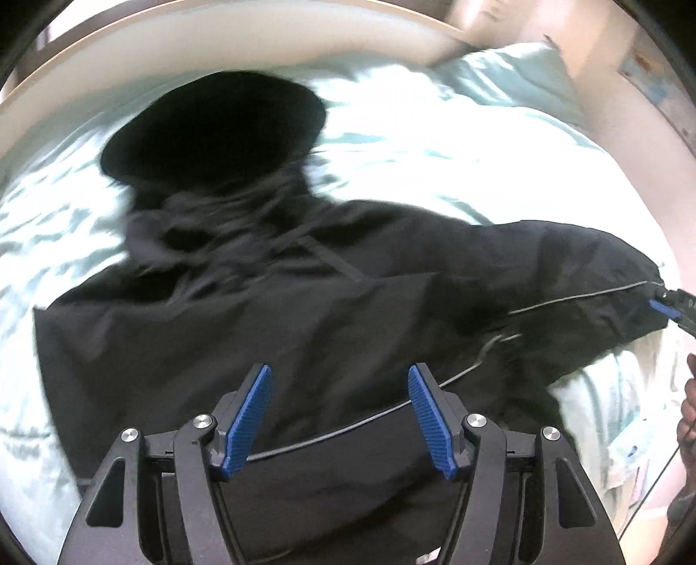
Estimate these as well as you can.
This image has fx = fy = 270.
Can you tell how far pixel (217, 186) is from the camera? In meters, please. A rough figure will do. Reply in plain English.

The depth at pixel (217, 186) is 0.22 metres.

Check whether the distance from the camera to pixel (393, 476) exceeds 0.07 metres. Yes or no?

Yes

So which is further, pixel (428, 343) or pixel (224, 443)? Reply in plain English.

Measured from the camera, the farther of pixel (428, 343) and pixel (224, 443) is pixel (428, 343).

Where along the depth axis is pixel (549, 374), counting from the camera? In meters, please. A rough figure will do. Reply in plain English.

In camera coordinates, pixel (549, 374) has a depth of 0.20 metres.

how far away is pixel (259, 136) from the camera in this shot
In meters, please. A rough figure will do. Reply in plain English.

The distance between the camera and pixel (259, 136) comes out to 0.23 metres.

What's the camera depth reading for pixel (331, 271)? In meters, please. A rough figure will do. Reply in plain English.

From the look of it, pixel (331, 271) is 0.23 metres from the camera.

